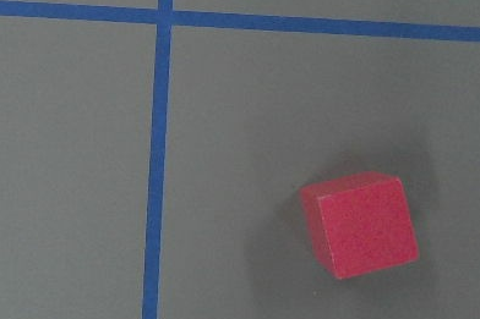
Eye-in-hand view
Q1. need width of the red block
(Unit: inches) Tell me briefly.
A1. The true width of the red block is 2.4 in.

Q2. Say the depth of the red block. (Unit: inches) Tell me briefly.
A2. From where the picture was taken, the red block is about 13.0 in away.

